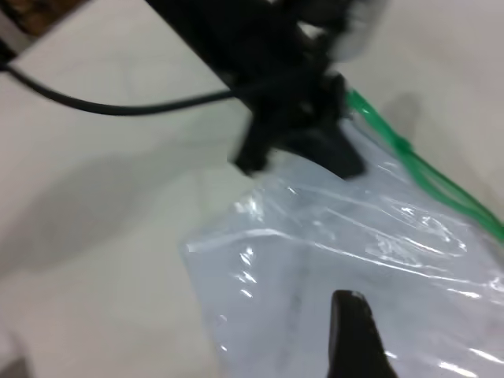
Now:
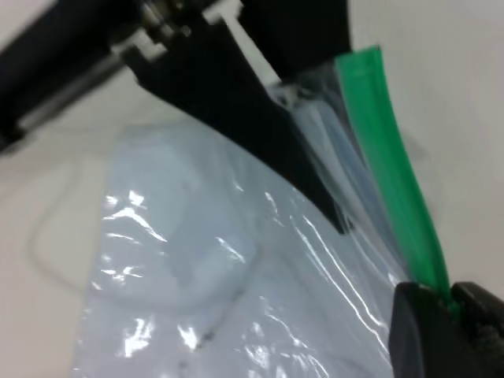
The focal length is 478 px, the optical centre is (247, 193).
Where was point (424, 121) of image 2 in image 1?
[437, 141]
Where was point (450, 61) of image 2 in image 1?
[451, 97]
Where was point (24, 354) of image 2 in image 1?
[189, 320]
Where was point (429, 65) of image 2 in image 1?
[437, 101]
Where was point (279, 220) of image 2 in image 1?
[345, 217]
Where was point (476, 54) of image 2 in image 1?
[469, 90]
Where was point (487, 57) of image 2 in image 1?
[477, 91]
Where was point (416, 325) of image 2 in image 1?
on the gripper
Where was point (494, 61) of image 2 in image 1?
[482, 94]
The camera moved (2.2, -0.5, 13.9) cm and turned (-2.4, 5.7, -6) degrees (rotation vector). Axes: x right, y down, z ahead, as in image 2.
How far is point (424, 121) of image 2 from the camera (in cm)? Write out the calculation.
Match in image 1: (437, 141)
Lens distortion: small
Without the rotation = (437, 141) rotated by (2.4, -5.7, 6) degrees = (390, 140)
Shift in x = 390 - 424 = -34 px
Pixels from centre = 390 - 247 = 143 px
Depth = (focal length * move right - pixels from centre * move ahead) / shift = (478 * 2.2 - 143 * 13.9) / (-34) = (1051.6 - 1987.7) / (-34) = -936.1 / (-34) = 27.5 cm
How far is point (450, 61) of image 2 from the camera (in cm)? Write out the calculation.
Match in image 1: (451, 97)
Lens distortion: small
Without the rotation = (451, 97) rotated by (2.4, -5.7, 6) degrees = (408, 99)
Shift in x = 408 - 450 = -42 px
Pixels from centre = 408 - 247 = 161 px
Depth = (focal length * move right - pixels from centre * move ahead) / shift = (478 * 2.2 - 161 * 13.9) / (-42) = (1051.6 - 2237.9) / (-42) = -1186.3 / (-42) = 28.2 cm
